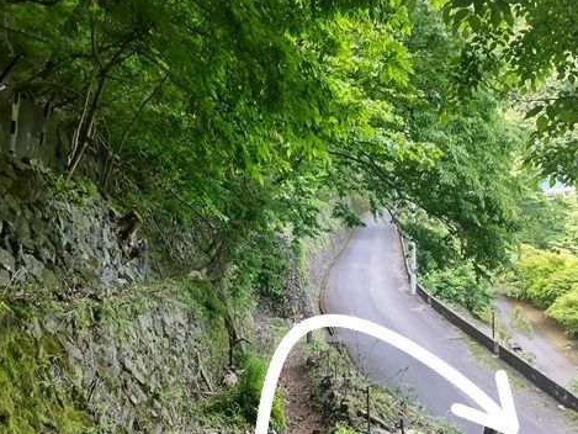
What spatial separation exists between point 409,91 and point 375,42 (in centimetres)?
222

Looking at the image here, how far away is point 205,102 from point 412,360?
31.0ft

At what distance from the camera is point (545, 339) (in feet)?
34.9

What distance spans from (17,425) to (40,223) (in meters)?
1.84

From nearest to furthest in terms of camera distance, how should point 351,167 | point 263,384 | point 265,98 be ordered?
point 265,98 < point 263,384 < point 351,167

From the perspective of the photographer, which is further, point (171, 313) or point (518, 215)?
point (518, 215)

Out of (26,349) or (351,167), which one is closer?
(26,349)

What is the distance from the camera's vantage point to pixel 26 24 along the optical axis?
12.2ft

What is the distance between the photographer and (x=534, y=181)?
9.32 feet

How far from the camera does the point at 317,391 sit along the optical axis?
8.60 metres

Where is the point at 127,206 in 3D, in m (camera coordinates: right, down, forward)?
(-2.10, -0.12, 6.72)

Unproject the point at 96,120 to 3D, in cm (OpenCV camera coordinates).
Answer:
(-213, -106, 583)

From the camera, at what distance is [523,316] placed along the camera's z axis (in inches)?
434

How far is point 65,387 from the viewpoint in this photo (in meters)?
3.85

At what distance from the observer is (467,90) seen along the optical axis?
102 inches

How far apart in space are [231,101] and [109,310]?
8.19 feet

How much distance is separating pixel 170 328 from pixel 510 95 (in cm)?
498

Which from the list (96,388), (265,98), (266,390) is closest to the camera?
(265,98)

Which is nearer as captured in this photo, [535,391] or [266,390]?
[266,390]

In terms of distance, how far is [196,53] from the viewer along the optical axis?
3049 millimetres

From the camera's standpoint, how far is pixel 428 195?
7.93m

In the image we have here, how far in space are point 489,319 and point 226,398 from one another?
9.71 m

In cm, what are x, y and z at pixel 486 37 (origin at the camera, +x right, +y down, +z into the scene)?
(92, -83, 236)
